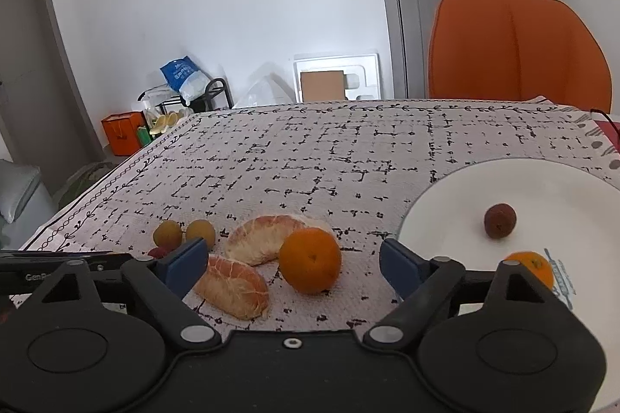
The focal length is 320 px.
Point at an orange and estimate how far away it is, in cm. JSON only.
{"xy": [310, 254], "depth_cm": 18.9}
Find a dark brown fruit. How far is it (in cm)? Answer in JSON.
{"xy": [500, 217], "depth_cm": 18.5}
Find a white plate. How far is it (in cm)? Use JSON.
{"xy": [447, 229], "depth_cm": 19.7}
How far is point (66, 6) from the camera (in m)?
1.926
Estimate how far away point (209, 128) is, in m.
0.495
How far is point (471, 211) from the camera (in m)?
0.205
